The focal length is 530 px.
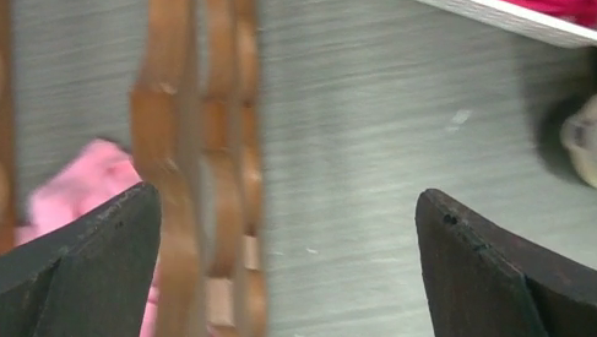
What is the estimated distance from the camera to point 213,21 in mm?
294

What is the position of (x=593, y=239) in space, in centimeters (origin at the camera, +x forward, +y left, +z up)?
(43.4, -24.0, -5.7)

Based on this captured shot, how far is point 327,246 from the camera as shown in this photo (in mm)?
445

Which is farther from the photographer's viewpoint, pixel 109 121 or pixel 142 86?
pixel 109 121

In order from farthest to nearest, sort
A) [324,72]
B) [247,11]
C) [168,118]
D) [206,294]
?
1. [324,72]
2. [247,11]
3. [206,294]
4. [168,118]

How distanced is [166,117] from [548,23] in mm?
275

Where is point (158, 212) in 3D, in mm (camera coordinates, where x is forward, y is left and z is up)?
(149, 39, -12)

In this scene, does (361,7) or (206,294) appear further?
(361,7)

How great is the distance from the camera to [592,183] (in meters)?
0.36

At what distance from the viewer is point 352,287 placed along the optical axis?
1.468 ft

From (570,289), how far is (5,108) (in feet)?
1.49

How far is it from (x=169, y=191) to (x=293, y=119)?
25.3 centimetres

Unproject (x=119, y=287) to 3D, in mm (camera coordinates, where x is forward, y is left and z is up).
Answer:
(117, 39, -26)

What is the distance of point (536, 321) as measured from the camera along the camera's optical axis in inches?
2.98

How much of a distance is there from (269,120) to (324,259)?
4.86 inches

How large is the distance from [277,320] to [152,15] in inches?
12.68

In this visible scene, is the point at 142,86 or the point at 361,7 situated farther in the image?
the point at 361,7

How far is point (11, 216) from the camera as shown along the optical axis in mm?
434

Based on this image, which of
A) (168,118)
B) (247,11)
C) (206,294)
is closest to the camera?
(168,118)

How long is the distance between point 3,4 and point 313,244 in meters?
0.33

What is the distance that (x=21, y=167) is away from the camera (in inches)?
17.68

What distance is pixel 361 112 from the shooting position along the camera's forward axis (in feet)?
1.42

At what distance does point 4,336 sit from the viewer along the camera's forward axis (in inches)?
2.83
